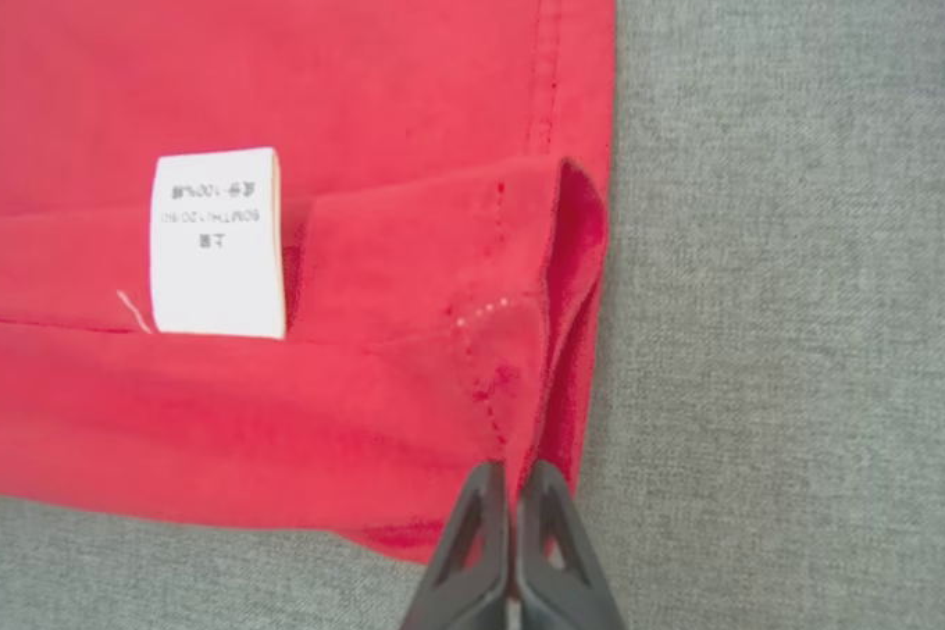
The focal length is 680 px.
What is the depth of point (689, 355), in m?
0.129
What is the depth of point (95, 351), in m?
0.136
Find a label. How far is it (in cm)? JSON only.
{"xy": [214, 191], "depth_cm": 11.9}
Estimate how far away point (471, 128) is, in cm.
14.5
